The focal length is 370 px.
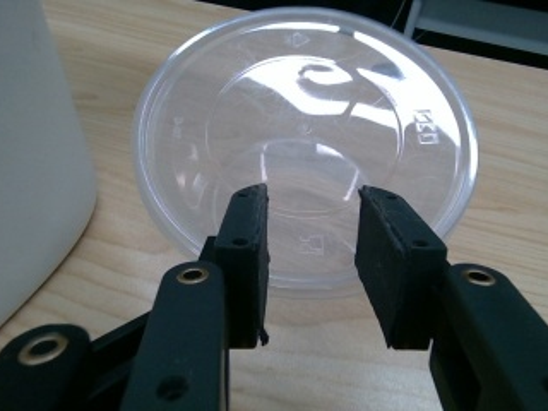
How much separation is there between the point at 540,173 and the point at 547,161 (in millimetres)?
18

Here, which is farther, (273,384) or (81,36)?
(81,36)

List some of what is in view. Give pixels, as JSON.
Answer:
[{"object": "clear plastic bowl", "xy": [305, 146]}]

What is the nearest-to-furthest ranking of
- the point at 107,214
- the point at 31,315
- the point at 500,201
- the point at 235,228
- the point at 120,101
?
the point at 235,228, the point at 31,315, the point at 107,214, the point at 500,201, the point at 120,101

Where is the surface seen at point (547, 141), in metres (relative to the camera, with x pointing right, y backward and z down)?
(0.203, -0.269, -0.048)

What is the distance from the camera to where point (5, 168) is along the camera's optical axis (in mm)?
133

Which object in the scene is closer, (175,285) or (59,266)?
(175,285)

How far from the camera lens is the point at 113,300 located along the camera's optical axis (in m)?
0.164

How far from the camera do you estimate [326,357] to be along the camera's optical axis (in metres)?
0.150

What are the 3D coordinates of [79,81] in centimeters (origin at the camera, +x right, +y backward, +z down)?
(-15.3, -29.6, -9.8)

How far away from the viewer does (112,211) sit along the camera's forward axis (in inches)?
7.90

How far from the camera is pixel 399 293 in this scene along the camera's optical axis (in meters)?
0.076

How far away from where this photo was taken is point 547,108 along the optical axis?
304mm

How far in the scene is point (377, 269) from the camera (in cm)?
8.8

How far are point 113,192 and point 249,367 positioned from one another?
0.408ft

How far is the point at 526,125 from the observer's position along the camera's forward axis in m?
0.283
